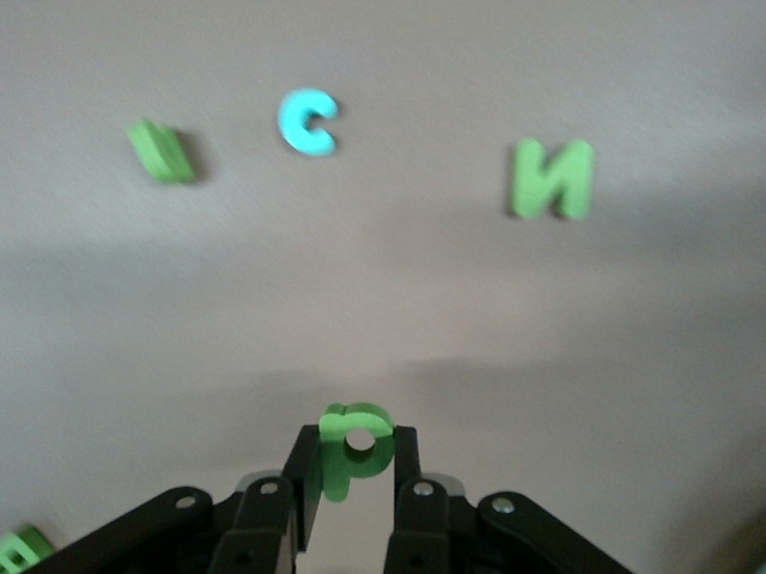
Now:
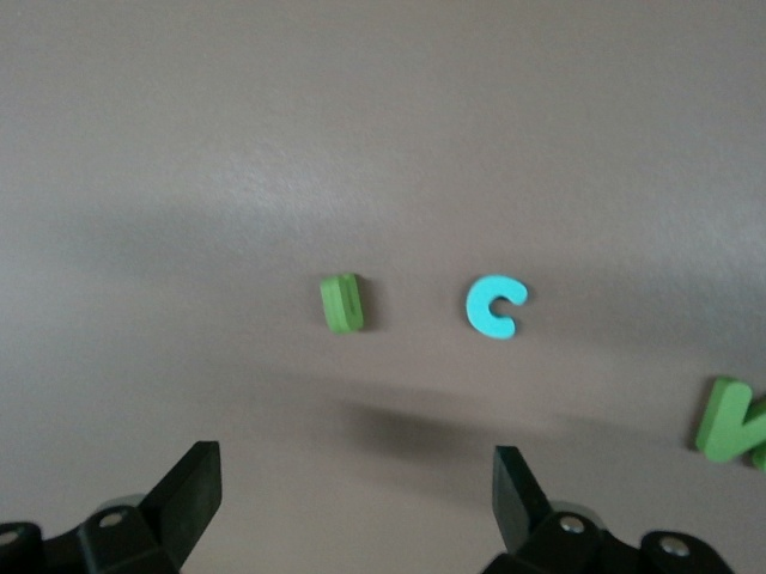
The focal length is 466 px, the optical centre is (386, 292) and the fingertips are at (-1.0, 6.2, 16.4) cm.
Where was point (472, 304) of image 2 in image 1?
[284, 121]
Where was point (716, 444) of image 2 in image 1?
[524, 200]
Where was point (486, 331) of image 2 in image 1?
[304, 147]
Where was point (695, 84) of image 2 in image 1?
out of view
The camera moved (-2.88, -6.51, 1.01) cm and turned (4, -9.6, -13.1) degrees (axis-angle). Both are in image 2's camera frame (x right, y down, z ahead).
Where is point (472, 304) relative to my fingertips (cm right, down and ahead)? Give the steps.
Same point in image 1: (284, 121)
Lens distortion: small
Corrected for the turn = (284, 121) rotated by (-4, 9.6, 13.1) degrees = (400, 150)
Shift in y = 150 - 304 = -154 px
Pixels from centre = 150 - 292 = -142 px
Depth = (focal length * move down - pixels from centre * move ahead) / shift = (466 * (-6.51) - (-142) * 1.01) / (-154) = (-3033.66 - (-143.42)) / (-154) = -2890.24 / (-154) = 18.8 cm
Right of the camera = (x - centre x) * depth / focal length = (472 - 386) * 18.8 / 466 = 3.5 cm
Down from the camera = (y - centre y) * depth / focal length = (304 - 292) * 18.8 / 466 = 0.5 cm
From the fingertips = (right, down, depth) - fingertips = (3.5, 0.5, 18.8) - (-1.0, 6.2, 16.4) = (4.5, -5.7, 2.4) cm
Between the fingers? no
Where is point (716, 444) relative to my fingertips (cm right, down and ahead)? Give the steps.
Same point in image 1: (524, 200)
Lens distortion: small
Corrected for the turn = (524, 200) rotated by (-4, 9.6, 13.1) degrees = (627, 273)
Shift in y = 273 - 444 = -171 px
Pixels from centre = 273 - 292 = -19 px
Depth = (focal length * move down - pixels from centre * move ahead) / shift = (466 * (-6.51) - (-19) * 1.01) / (-171) = (-3033.66 - (-19.19)) / (-171) = -3014.47 / (-171) = 17.6 cm
Right of the camera = (x - centre x) * depth / focal length = (716 - 386) * 17.6 / 466 = 12.5 cm
Down from the camera = (y - centre y) * depth / focal length = (444 - 292) * 17.6 / 466 = 5.7 cm
From the fingertips = (right, down, depth) - fingertips = (12.5, 5.7, 17.6) - (-1.0, 6.2, 16.4) = (13.5, -0.5, 1.2) cm
Between the fingers? no
